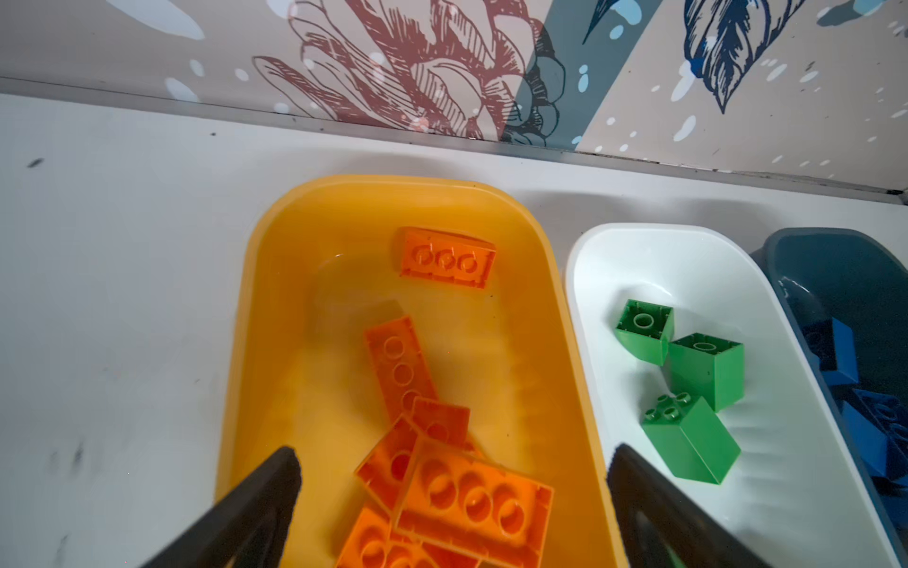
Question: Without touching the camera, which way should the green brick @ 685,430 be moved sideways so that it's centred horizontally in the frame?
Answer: left

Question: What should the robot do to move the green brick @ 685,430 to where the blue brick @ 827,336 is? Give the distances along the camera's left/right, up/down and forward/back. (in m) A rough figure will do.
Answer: 0.17m right, 0.04m up, 0.07m forward

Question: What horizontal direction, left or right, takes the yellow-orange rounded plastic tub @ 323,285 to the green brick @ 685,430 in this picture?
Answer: right

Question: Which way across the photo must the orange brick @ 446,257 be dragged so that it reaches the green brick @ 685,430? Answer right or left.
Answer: right

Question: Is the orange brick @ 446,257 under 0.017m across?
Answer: no

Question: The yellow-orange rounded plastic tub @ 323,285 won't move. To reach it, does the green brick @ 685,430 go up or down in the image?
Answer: up

